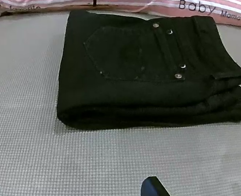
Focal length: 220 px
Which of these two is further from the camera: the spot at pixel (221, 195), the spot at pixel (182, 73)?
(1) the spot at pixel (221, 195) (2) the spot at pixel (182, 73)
2
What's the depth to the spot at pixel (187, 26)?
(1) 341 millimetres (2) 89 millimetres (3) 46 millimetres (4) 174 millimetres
1
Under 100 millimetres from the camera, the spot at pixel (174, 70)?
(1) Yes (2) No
2
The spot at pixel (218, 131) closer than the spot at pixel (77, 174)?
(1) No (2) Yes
1
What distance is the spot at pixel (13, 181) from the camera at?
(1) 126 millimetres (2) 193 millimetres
2
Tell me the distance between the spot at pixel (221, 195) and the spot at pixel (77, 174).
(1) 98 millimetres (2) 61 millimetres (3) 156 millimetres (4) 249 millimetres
3
